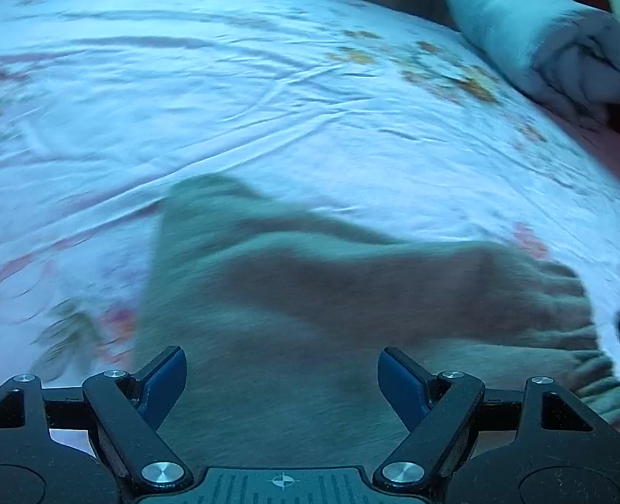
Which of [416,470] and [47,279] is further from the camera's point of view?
[47,279]

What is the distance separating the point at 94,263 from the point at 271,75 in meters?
0.358

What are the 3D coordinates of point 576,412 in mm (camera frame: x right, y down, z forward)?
(63, 36, 75)

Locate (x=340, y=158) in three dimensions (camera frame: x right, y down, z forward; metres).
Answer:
(0.032, -0.094, 0.407)

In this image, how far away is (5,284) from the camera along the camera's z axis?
207 millimetres

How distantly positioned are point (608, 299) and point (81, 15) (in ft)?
2.929

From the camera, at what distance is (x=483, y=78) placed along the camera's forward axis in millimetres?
842

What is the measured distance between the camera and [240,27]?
0.614 metres

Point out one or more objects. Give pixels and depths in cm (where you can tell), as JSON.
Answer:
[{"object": "bed", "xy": [229, 58], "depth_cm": 50.2}, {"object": "rolled grey quilt", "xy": [552, 36], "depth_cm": 73.3}, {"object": "pants", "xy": [339, 305]}]

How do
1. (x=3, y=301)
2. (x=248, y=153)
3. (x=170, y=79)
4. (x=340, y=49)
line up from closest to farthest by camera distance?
(x=3, y=301) → (x=248, y=153) → (x=170, y=79) → (x=340, y=49)

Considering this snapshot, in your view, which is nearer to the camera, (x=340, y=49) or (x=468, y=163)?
(x=468, y=163)

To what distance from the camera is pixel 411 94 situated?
0.587 meters

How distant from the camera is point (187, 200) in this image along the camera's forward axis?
0.245 meters

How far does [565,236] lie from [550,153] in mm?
275

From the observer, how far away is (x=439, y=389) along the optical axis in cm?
9.9

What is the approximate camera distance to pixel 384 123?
1.625 feet

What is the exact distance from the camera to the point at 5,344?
0.181 m

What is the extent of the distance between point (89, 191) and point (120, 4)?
565mm
